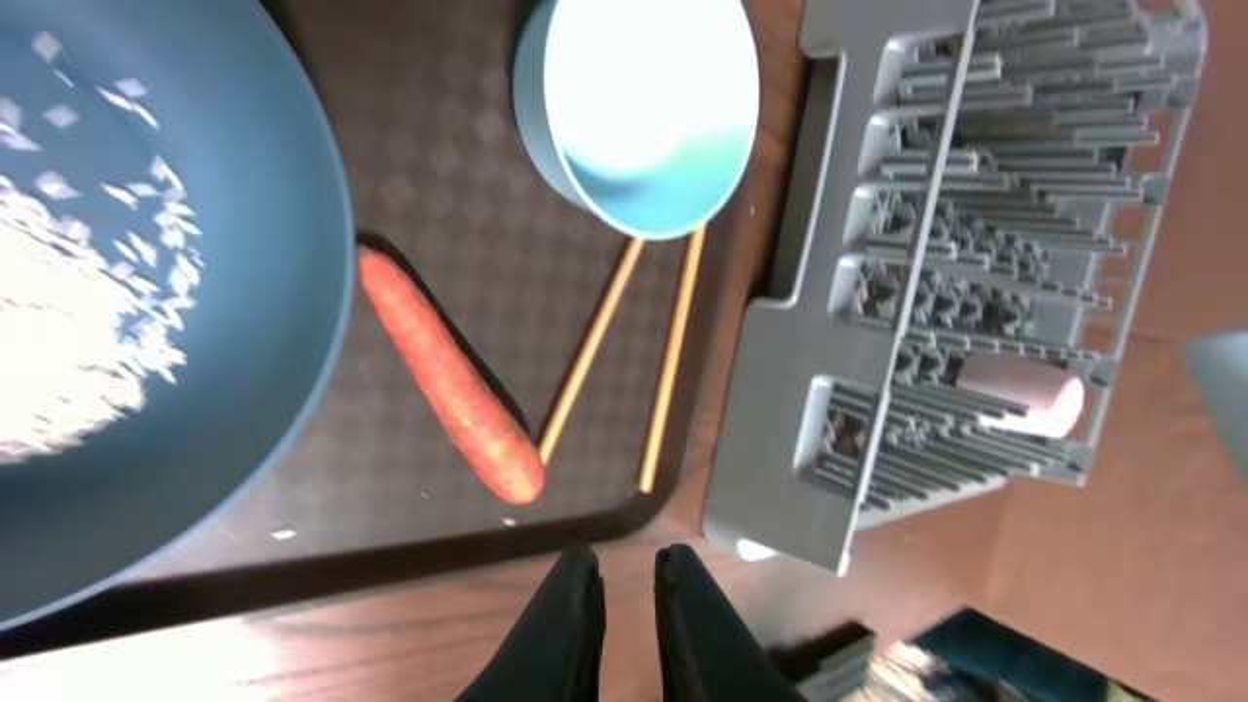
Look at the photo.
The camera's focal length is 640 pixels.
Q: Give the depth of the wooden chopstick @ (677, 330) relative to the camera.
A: 35.9 centimetres.
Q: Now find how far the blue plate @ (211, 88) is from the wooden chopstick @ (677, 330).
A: 23.9 centimetres.
